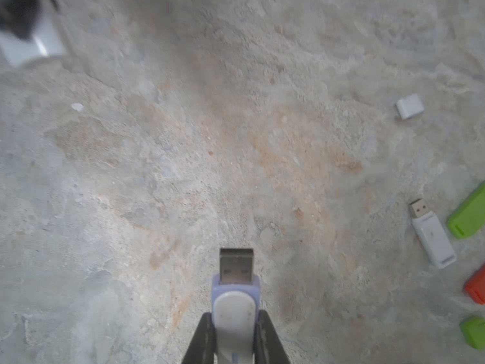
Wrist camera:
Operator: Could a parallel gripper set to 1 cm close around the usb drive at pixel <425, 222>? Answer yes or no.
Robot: No
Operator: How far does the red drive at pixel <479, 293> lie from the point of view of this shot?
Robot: The depth is 17.9 cm.
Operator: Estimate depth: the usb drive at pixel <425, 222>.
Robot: The usb drive at pixel <425, 222> sits about 18.3 cm away.
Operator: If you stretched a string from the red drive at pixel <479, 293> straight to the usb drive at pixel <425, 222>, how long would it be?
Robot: 6.8 cm
